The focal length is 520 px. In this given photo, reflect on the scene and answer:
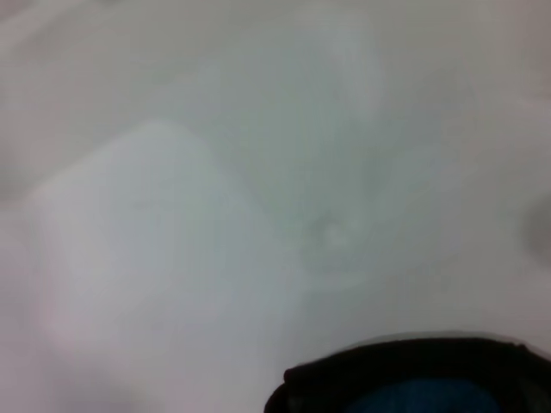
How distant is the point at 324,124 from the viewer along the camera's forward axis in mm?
224

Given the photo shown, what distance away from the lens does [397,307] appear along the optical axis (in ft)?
0.696

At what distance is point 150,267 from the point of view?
23.4cm

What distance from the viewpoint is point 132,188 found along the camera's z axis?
0.235 m

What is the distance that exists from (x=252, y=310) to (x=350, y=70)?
11.2 centimetres

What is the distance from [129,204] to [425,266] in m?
0.131

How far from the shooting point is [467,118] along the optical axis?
0.705ft

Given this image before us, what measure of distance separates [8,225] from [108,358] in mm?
78

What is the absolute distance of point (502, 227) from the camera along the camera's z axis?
20.8 centimetres

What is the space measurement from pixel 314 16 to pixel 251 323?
0.136 metres

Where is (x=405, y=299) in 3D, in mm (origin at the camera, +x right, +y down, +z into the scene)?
(50, 37, 212)

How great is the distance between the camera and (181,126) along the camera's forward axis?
0.231 m

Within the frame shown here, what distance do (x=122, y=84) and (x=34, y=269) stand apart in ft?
0.310

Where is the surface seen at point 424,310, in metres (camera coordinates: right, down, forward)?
(0.057, 0.041, 0.210)

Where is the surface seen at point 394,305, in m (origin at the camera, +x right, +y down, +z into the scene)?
(0.046, 0.040, 0.212)

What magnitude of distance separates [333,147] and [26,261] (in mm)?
151

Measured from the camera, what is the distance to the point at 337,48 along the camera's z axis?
227 mm

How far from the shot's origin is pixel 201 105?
0.761ft
